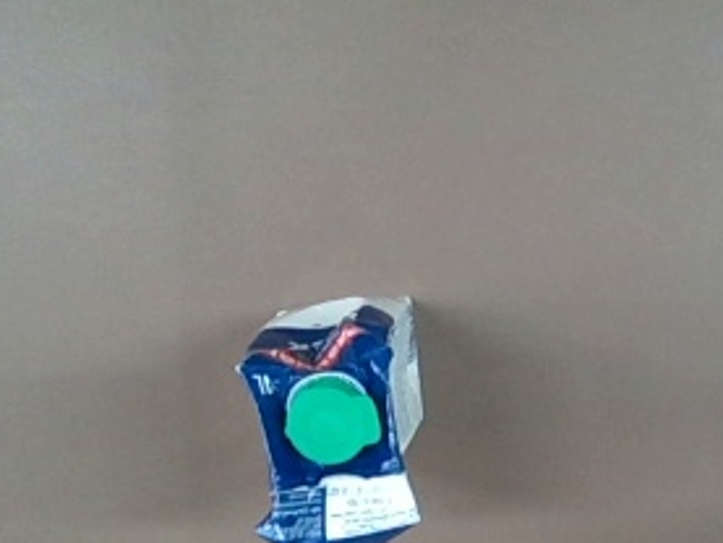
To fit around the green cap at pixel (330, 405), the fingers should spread 3.4 cm.
